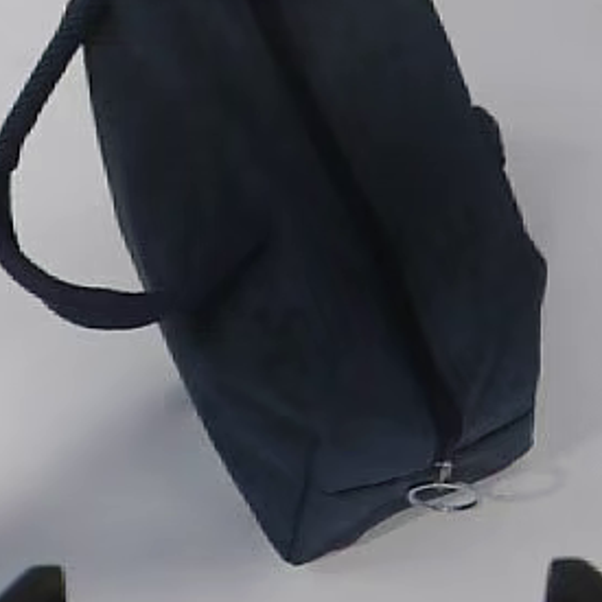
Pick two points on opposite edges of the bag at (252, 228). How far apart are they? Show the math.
Physical span ≈ 17.0 cm
Edge pixels: (72, 319), (481, 114)
Span in the image = √((481 − 72)² + (319 − 114)²) = 457 px
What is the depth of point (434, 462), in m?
0.400
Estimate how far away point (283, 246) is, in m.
0.353
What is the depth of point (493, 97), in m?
0.590
